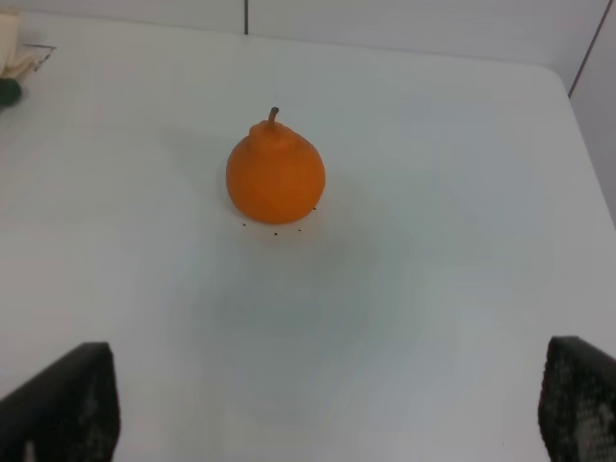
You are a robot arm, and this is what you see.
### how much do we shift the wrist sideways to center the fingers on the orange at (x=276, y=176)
It comes to 1.8 centimeters to the left.

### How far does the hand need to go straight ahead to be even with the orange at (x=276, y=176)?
Close to 34.3 centimeters.

